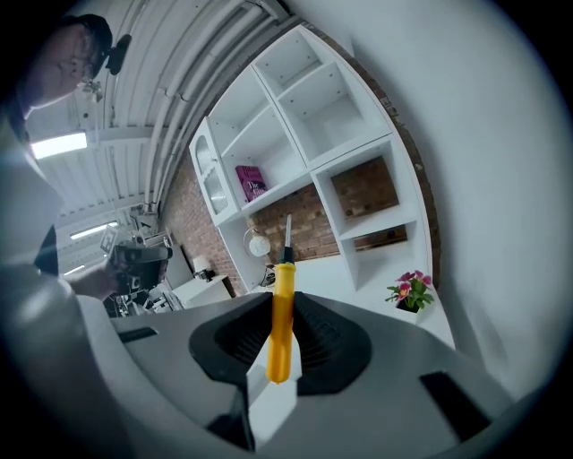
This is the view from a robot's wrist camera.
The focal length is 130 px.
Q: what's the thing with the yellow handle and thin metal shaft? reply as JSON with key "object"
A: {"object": "screwdriver"}
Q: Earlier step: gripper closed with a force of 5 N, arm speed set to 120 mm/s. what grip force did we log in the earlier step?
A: The logged grip force was 5 N.
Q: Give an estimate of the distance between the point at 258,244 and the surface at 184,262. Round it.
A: About 251 centimeters.
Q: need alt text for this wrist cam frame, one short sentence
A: Fisheye view of a gripper in front of a white shelving unit against a brick wall.
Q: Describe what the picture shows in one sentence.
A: A wide-angle gripper camera view of a room with white shelves on a brick wall, a potted plant with pink flowers, a person in a dark cap at the left, and pipes along a white ceiling.
